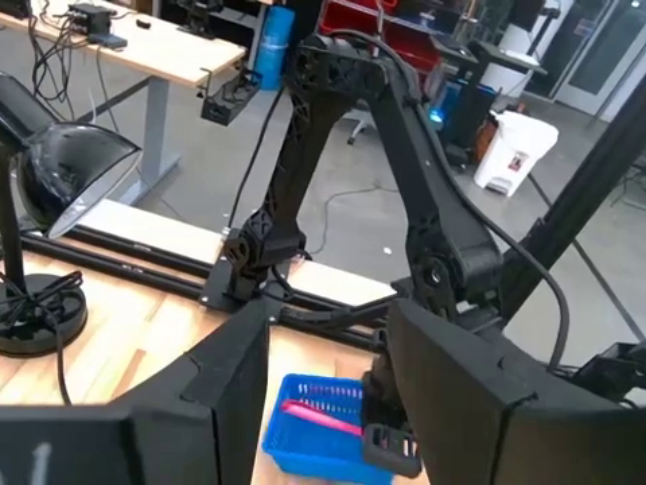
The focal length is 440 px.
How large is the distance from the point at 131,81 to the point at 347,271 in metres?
2.357

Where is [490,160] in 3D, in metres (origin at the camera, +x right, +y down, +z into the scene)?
(1.400, -0.684, 3.764)

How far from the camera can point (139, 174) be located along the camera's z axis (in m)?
2.311

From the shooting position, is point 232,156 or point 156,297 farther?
point 232,156

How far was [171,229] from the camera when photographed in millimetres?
785

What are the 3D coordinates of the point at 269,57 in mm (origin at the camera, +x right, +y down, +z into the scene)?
(-509, -1750, 4101)

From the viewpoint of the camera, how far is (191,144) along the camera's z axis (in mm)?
2901

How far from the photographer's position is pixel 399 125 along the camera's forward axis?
0.406 meters

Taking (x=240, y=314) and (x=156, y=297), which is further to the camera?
(x=156, y=297)

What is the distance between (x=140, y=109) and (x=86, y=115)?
0.405 m

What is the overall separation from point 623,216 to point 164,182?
14.358 feet

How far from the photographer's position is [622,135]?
493 millimetres

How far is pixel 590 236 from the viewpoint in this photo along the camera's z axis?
12.453 feet

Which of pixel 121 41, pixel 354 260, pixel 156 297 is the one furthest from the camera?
pixel 354 260

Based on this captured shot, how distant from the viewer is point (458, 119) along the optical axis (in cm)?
400.0

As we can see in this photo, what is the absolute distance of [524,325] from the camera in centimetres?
248.6

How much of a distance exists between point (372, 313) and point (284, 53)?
4.073 meters
